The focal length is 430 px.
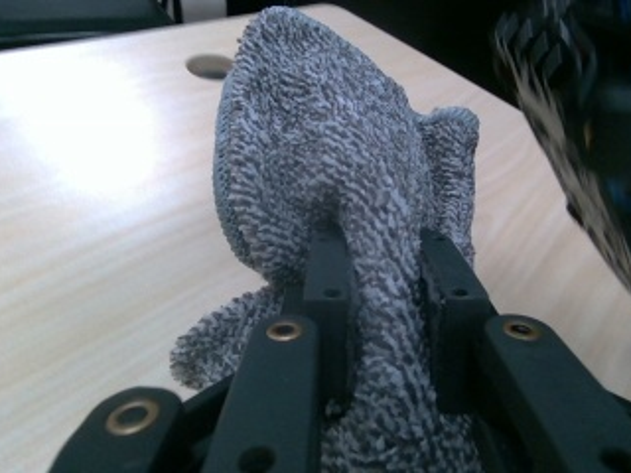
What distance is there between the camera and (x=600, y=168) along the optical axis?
0.11 meters

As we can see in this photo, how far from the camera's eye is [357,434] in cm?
7.4

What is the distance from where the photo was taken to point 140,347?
211mm

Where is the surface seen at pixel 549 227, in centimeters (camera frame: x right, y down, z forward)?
(18.8, -0.7, 33.3)

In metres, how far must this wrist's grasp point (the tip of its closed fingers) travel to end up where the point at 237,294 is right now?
0.14

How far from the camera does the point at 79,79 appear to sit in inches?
13.83

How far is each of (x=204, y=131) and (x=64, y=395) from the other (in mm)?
209

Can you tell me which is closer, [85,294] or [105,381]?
[105,381]

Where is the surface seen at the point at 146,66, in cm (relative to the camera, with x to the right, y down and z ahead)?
(-14.8, -15.0, 38.3)

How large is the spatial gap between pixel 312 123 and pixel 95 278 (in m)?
0.18

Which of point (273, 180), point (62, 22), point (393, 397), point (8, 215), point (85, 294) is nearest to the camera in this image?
point (393, 397)

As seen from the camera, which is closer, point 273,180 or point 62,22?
point 273,180

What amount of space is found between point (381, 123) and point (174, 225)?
0.642ft

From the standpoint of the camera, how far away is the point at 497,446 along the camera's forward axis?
0.06 meters

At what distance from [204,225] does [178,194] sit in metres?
0.03

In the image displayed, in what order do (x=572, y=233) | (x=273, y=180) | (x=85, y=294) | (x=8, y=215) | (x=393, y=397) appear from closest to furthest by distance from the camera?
1. (x=393, y=397)
2. (x=273, y=180)
3. (x=85, y=294)
4. (x=8, y=215)
5. (x=572, y=233)

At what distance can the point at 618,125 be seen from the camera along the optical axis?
0.10m

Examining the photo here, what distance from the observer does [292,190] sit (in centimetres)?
9.5

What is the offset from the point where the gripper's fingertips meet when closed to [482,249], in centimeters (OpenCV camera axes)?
(10.4, 0.2, 18.8)

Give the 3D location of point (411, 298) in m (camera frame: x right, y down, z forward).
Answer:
(0.018, 0.012, 0.081)

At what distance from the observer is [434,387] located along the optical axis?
75 mm

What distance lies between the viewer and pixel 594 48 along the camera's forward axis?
0.11 meters

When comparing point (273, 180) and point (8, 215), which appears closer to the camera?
point (273, 180)

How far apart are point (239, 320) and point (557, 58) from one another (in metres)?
0.11

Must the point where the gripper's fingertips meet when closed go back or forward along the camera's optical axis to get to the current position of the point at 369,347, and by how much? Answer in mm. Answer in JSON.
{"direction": "back", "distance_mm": 36}

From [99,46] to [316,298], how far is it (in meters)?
0.42

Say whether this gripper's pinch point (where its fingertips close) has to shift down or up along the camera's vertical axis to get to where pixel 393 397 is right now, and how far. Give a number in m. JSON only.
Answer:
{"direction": "down", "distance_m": 0.020}
